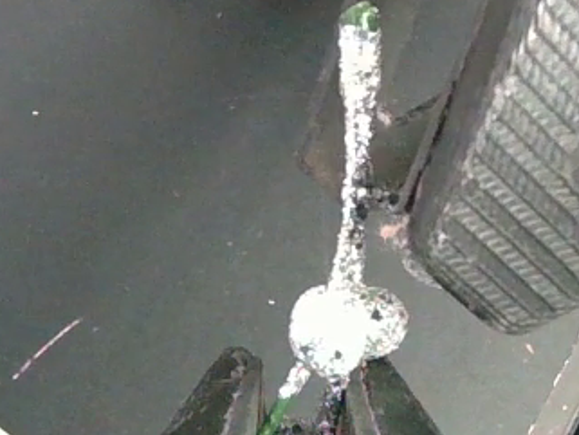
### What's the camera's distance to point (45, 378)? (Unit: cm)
approximately 36.0 cm

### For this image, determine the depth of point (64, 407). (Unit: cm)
approximately 35.5 cm

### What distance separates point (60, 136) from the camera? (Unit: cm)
approximately 40.2 cm

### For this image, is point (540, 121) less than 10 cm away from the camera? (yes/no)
yes

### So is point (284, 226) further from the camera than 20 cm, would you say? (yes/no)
yes

